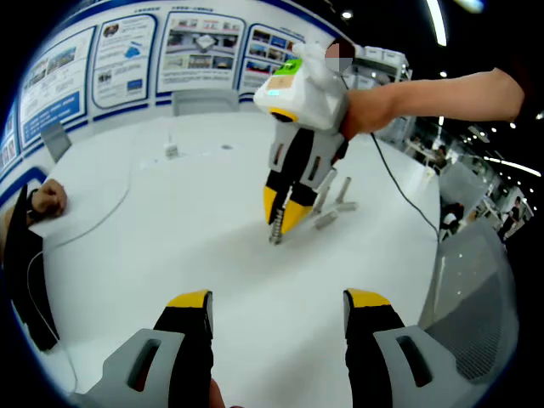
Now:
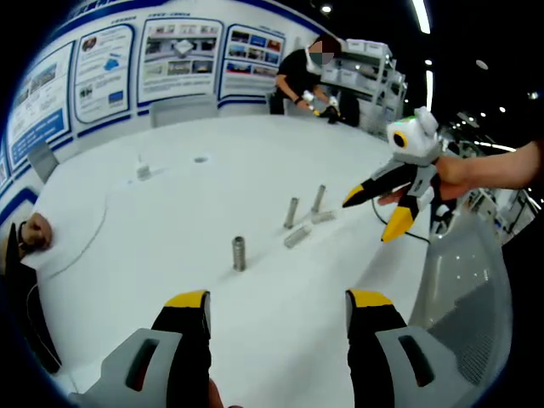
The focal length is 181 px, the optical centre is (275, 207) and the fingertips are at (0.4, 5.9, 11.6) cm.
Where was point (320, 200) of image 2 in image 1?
[344, 191]
